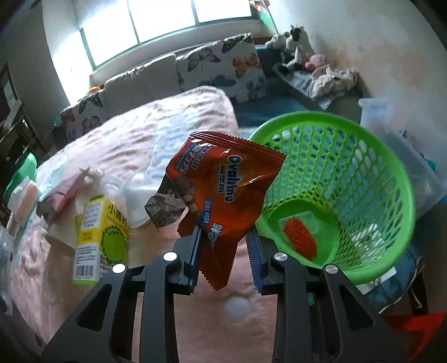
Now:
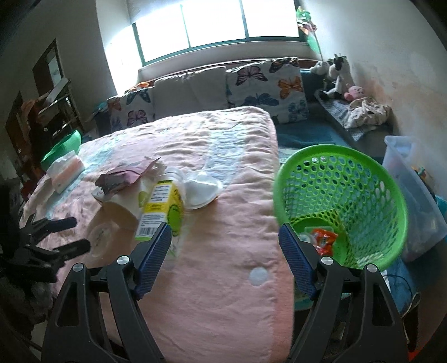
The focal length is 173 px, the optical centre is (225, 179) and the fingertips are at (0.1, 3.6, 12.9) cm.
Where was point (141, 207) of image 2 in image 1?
[79, 235]
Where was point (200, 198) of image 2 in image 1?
[142, 210]
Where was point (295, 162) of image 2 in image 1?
[261, 139]
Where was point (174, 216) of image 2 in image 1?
[113, 242]
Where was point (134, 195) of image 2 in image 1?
[71, 222]
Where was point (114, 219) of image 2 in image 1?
[61, 252]
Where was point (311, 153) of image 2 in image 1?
[279, 127]
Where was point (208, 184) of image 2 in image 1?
[148, 189]
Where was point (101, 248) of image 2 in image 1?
[54, 293]
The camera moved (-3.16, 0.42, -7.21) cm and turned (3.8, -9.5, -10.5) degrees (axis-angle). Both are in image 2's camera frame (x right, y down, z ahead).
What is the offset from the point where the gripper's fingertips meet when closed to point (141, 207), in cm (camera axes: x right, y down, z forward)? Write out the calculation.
Match in image 1: (79, 235)
Lens distortion: too large to triangulate
Depth ≈ 24.1 cm
Right of the camera ≈ -12.9 cm
Down from the camera ≈ 4.2 cm
From the fingertips = (right, down, depth) − fingertips = (-12.9, 4.2, 24.1) − (0.1, 3.6, 12.9) = (-13.0, 0.6, 11.2) cm
Would the fingertips close on that exact spot? no
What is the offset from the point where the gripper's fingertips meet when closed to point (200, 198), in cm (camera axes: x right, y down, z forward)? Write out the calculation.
Match in image 1: (142, 210)
Lens distortion: too large to triangulate
Depth ≈ 25.5 cm
Right of the camera = (x − centre x) × depth ÷ focal length = (200 − 225) × 25.5 ÷ 173 = -3.7 cm
Down from the camera = (y − centre y) × depth ÷ focal length = (198 − 179) × 25.5 ÷ 173 = 2.8 cm
From the fingertips = (right, down, depth) − fingertips = (-3.7, 2.8, 25.5) − (0.1, 3.6, 12.9) = (-3.8, -0.8, 12.6) cm
Would the fingertips close on that exact spot? no
